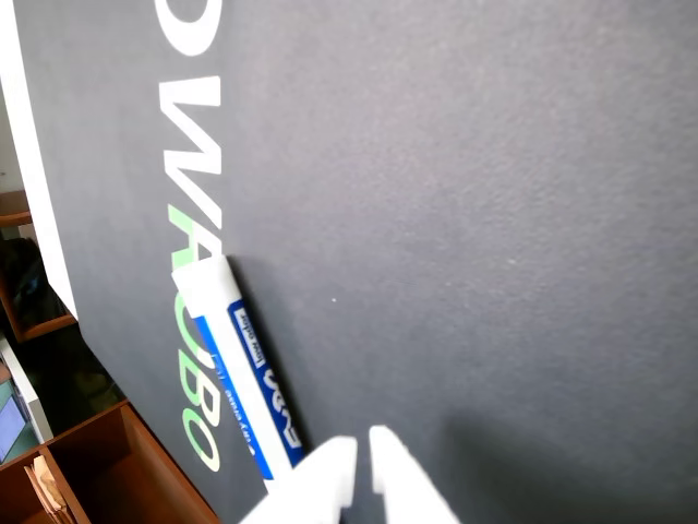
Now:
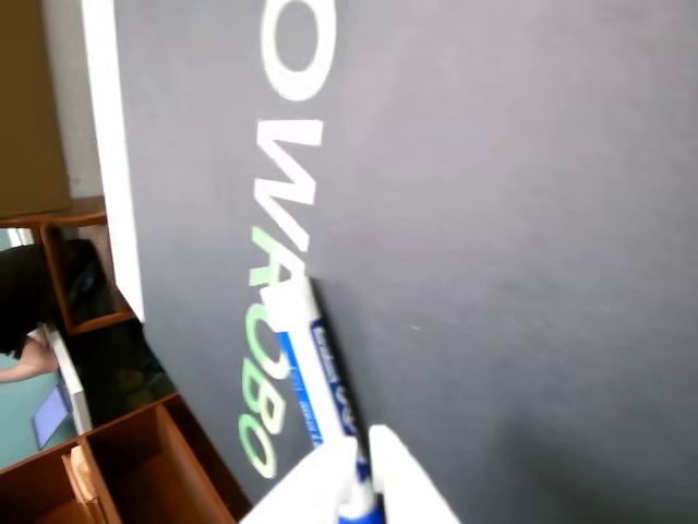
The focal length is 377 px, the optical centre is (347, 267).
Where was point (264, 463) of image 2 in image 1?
[210, 456]
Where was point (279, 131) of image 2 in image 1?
[180, 93]
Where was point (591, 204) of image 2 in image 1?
[490, 146]
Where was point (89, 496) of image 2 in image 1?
[57, 505]
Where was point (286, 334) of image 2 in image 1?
[202, 319]
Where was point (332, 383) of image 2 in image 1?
[258, 368]
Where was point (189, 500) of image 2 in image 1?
[163, 499]
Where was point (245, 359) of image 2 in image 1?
[180, 351]
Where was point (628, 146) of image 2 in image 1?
[523, 75]
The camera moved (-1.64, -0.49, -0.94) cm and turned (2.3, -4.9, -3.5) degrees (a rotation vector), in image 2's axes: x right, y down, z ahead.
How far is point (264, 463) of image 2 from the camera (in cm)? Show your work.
Match in image 1: (210, 456)
Lens distortion: small
Corrected for the turn = (210, 456) rotated by (-2.3, 4.9, 3.5) degrees = (232, 462)
Parallax in x = 232 - 264 = -32 px
Pixels from centre = 232 - 347 = -115 px
Depth = (focal length * move right - pixels from centre * move ahead) / parallax = (377 * (-1.64) - (-115) * (-0.94)) / (-32) = (-618.28 - 108.1) / (-32) = -726.38 / (-32) = 22.7 cm
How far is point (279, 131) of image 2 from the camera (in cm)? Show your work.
Match in image 1: (180, 93)
Lens distortion: small
Corrected for the turn = (180, 93) rotated by (-2.3, 4.9, 3.5) degrees = (230, 108)
Parallax in x = 230 - 279 = -49 px
Pixels from centre = 230 - 347 = -117 px
Depth = (focal length * move right - pixels from centre * move ahead) / parallax = (377 * (-1.64) - (-117) * (-0.94)) / (-49) = (-618.28 - 109.98) / (-49) = -728.26 / (-49) = 14.9 cm
